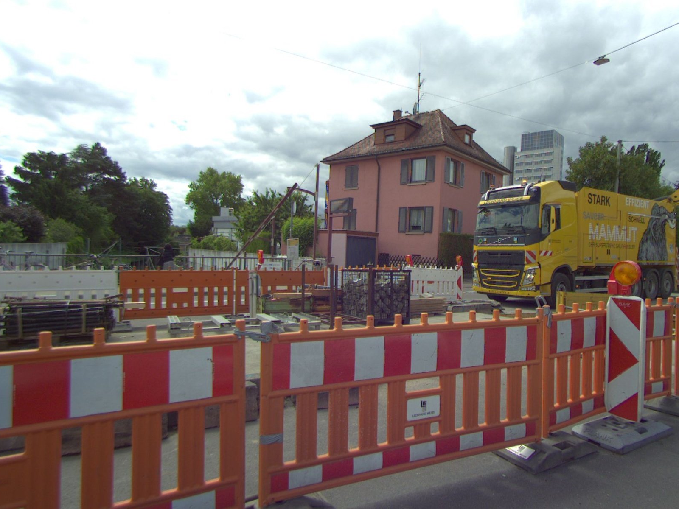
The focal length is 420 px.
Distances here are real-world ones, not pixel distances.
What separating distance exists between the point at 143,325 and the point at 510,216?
31.9 feet

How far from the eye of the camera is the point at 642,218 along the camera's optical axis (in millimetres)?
14952

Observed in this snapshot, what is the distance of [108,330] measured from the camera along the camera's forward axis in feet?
21.0

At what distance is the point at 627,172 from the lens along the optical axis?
36447mm

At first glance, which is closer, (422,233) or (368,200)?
(422,233)

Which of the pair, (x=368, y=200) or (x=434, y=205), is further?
(x=368, y=200)

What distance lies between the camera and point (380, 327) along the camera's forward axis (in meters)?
6.86

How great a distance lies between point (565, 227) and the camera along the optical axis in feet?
40.7

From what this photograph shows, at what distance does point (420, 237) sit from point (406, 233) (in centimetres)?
101

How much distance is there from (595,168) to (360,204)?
18973mm

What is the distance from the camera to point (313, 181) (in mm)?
19381

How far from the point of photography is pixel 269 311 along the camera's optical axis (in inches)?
293

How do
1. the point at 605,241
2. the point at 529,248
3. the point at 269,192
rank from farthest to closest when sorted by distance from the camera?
the point at 269,192 → the point at 605,241 → the point at 529,248

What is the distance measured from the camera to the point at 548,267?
11881 millimetres

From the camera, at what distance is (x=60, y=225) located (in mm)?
46635

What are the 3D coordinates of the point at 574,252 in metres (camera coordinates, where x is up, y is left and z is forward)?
(0.06, -7.37, 12.78)

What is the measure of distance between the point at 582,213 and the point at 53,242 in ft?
145

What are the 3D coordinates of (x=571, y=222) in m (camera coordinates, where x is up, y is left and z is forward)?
(0.96, -7.19, 12.60)

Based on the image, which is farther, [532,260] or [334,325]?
[532,260]

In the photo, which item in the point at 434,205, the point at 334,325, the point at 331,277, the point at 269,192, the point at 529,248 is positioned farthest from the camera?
the point at 269,192

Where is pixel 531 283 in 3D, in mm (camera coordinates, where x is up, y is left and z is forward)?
(-812, -5528, 11749)

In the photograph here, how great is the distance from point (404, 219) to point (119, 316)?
1953 centimetres

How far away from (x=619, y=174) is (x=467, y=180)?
16391mm
